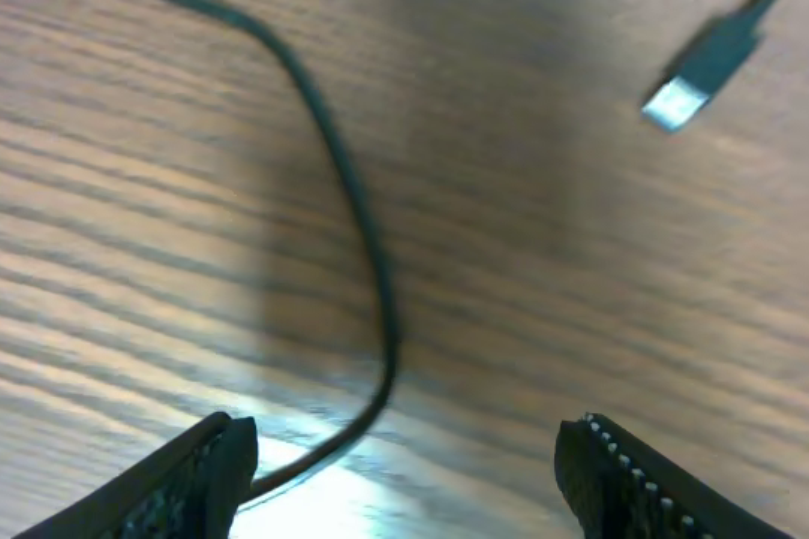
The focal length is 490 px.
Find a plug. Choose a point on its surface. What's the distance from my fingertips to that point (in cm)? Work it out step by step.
Where the fingertips would meet: pixel (404, 442), depth ~ 9.5 cm
Plug: pixel (691, 83), depth ~ 15.4 cm
Forward = object depth - fingertip depth = 15.4 - 9.5 = 5.9 cm
Right of the fingertips ~ 9.1 cm
Down from the fingertips ~ -9.4 cm
Total distance = sqrt(forward**2 + right**2 + down**2) = sqrt(5.9**2 + 9.1**2 + (-9.4)**2) = 14.4 cm
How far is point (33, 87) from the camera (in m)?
0.146
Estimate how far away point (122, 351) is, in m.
0.146
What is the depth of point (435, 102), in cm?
15.4
